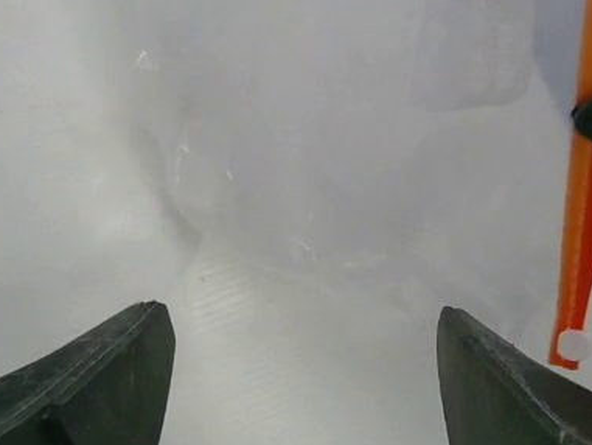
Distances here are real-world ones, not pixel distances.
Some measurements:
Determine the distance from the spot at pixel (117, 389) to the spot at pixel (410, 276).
41.9 cm
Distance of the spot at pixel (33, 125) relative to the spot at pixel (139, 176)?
6.7 cm
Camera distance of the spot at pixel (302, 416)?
42.0 cm
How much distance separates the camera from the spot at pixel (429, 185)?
56.1 cm
